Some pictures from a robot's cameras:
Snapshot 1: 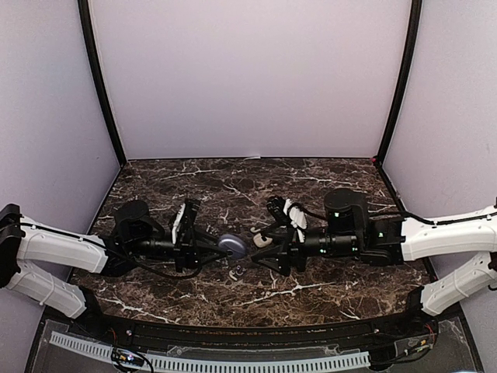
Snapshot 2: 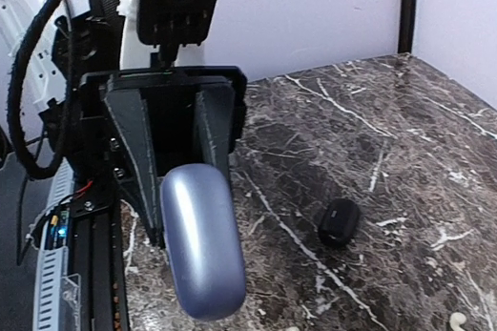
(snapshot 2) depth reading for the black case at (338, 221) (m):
0.343
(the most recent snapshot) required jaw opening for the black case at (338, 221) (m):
0.043
